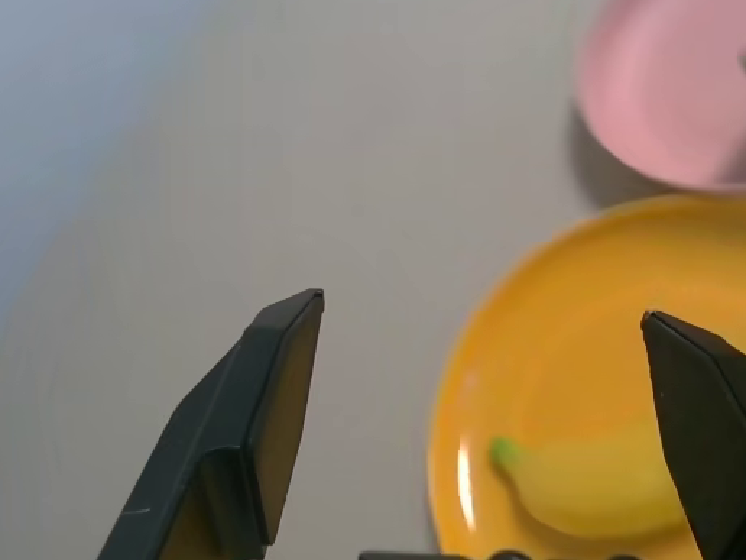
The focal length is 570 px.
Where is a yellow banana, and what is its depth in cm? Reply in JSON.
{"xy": [607, 486], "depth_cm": 21.7}
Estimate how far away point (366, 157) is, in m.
0.412
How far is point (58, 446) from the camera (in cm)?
50.8
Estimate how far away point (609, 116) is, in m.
0.274
